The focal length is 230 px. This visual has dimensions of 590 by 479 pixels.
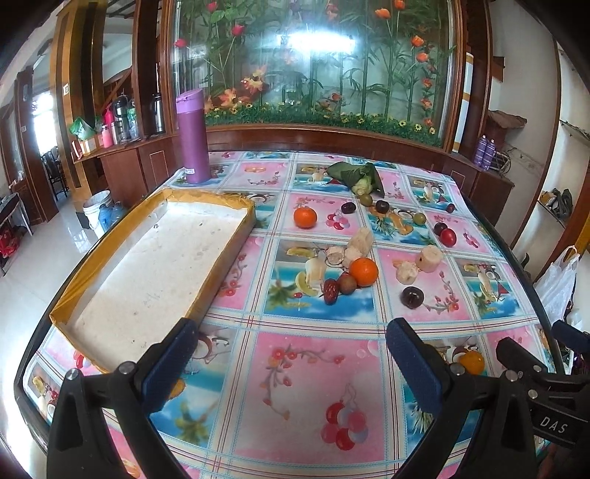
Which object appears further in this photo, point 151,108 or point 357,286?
point 151,108

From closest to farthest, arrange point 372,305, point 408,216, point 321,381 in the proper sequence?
point 321,381 → point 372,305 → point 408,216

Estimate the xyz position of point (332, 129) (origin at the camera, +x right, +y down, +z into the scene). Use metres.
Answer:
(0.226, -0.697, 1.114)

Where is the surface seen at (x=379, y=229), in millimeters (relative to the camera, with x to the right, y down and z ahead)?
(145, -40, 354)

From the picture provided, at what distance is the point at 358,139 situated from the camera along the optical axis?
1.129 meters

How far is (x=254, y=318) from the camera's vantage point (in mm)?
227

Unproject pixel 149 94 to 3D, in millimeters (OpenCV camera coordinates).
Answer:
(-965, -1085, 1027)

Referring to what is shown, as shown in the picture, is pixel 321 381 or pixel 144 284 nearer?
pixel 321 381

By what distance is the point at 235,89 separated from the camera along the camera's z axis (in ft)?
3.358

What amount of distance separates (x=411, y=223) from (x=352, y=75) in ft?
3.717

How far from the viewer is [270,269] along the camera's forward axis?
0.926ft

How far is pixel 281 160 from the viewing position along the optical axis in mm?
547

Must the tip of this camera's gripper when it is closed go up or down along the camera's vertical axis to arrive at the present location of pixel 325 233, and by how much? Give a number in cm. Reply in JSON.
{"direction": "up", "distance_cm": 6.5}

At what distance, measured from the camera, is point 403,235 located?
1.140ft

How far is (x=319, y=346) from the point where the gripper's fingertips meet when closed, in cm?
9.7

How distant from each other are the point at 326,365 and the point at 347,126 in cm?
129.9

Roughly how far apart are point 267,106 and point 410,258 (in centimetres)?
124.5

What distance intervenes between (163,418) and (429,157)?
61.92 inches

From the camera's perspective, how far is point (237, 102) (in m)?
1.082

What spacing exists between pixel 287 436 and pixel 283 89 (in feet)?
4.689

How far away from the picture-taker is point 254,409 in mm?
155

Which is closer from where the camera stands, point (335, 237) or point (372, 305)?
point (372, 305)

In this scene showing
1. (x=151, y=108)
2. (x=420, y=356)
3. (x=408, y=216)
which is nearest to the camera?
(x=420, y=356)

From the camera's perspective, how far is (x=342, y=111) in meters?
1.102

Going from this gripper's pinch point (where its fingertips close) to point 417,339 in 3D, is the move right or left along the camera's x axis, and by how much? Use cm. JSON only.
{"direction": "right", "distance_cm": 5.5}

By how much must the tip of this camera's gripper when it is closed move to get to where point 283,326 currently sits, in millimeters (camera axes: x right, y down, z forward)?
(-8, 39, 90)

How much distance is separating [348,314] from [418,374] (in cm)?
16.6
